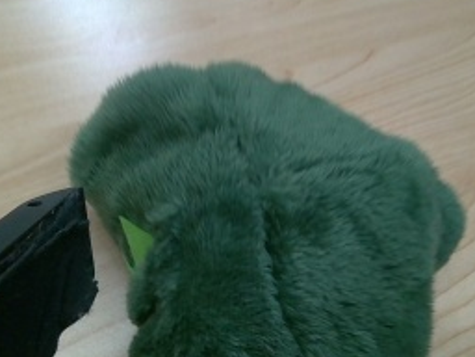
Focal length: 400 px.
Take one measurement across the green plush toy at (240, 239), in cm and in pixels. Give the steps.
Physical span ≈ 11.6 cm
Opposite edges: (115, 239), (461, 239)
Span in the image = 461 - 115 = 346 px
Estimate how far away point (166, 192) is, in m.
0.112
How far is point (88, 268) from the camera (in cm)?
8.8
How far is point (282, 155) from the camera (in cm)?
11.3
